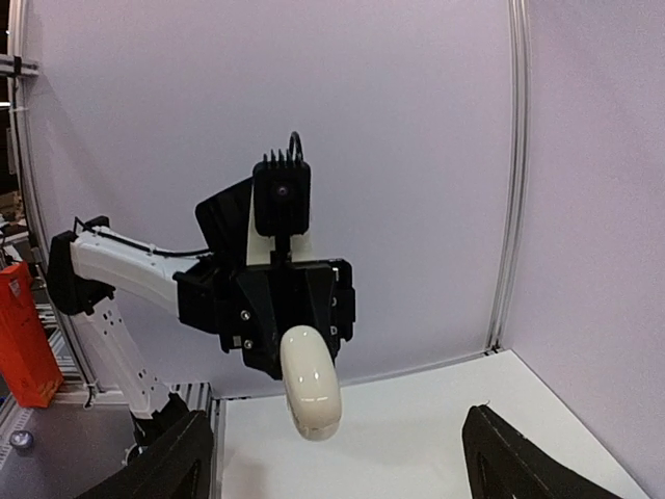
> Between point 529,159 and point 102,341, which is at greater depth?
Point 529,159
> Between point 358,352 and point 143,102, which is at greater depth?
Point 358,352
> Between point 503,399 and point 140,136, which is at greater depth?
Point 503,399
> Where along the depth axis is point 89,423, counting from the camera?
Around 584 mm
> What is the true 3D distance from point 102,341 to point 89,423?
Around 370 mm
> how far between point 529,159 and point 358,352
Around 587 mm
